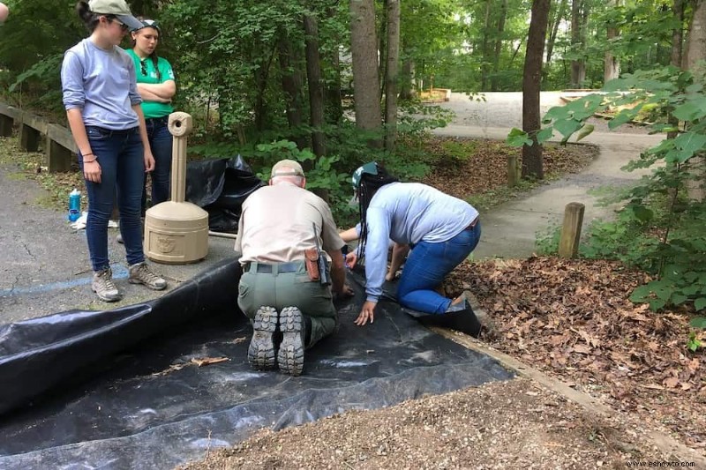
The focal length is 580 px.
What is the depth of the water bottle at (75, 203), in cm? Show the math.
Endpoints: (75, 188), (74, 222)
Real size ~ 31.7 cm
Size in pixels = sqrt((75 - 74)**2 + (222 - 188)**2) = 34 px
Distance from the camera = focal length * real size / size in pixels = 580 * 31.7 / 34 = 540.8 cm
